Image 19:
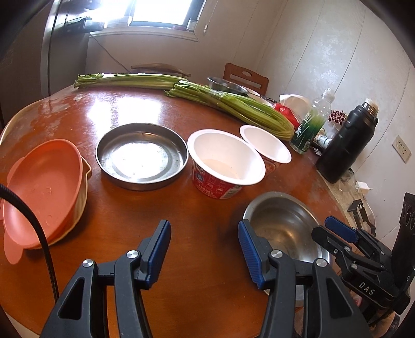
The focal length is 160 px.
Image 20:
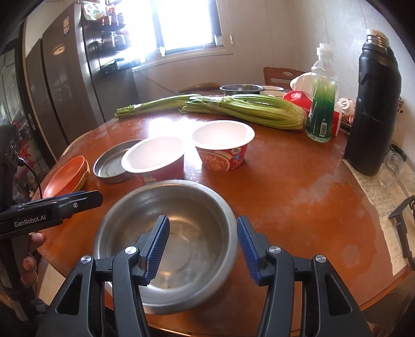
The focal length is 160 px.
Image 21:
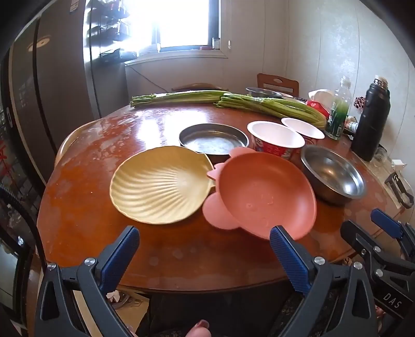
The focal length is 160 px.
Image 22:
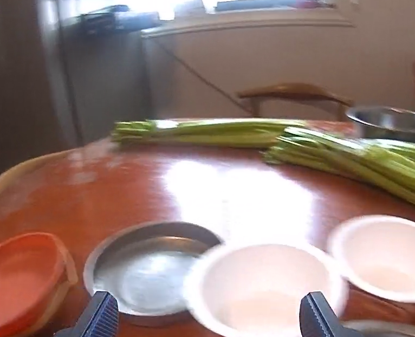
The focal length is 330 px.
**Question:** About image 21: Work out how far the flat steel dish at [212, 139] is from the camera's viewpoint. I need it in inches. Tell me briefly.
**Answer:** Estimated at 13.1 in.

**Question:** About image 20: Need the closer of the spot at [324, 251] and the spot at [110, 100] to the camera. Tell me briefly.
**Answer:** Going with the spot at [324, 251].

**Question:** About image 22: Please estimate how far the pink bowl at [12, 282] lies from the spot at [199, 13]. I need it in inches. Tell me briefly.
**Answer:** About 53.5 in.

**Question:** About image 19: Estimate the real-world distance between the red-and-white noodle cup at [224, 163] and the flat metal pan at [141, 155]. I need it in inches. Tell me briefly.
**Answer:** I'd say 5.2 in.

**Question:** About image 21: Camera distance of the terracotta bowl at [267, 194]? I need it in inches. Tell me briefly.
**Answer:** I'd say 8.2 in.

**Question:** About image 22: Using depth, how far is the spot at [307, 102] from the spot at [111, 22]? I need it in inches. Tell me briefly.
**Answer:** Somewhere around 32.8 in.

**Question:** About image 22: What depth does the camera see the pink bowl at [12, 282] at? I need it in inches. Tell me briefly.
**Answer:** Approximately 11.6 in.

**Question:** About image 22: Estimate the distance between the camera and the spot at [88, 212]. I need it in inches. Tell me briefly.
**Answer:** Maybe 17.7 in.

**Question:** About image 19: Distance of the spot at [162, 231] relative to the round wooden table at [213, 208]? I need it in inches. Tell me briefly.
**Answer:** Estimated: 4.3 in.

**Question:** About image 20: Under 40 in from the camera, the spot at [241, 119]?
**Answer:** yes

